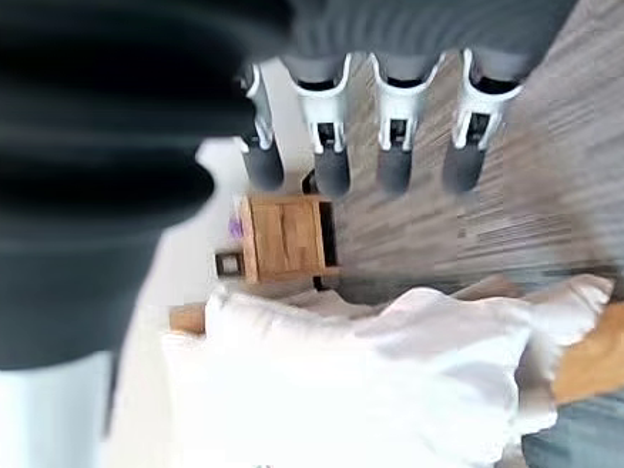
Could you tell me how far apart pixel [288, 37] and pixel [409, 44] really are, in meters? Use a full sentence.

In the real scene, pixel [288, 37] and pixel [409, 44] are separated by 0.026 m, point to point.

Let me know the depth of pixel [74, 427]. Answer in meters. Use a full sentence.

Pixel [74, 427] sits 0.095 m from the camera.

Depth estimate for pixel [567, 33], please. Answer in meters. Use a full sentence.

In this image, the depth of pixel [567, 33] is roughly 0.798 m.

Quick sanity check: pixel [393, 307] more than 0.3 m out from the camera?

yes

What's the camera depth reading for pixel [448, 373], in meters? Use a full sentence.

The depth of pixel [448, 373] is 0.539 m.

